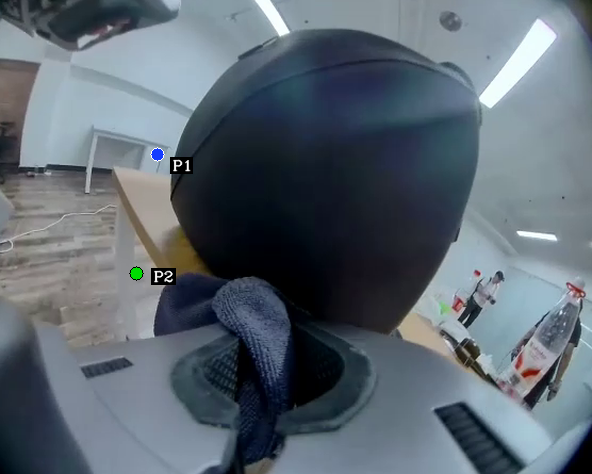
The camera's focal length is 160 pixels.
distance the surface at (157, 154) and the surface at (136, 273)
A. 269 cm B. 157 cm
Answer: A. 269 cm
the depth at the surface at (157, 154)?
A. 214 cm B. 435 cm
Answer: A. 214 cm
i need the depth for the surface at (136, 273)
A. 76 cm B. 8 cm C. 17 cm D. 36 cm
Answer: A. 76 cm
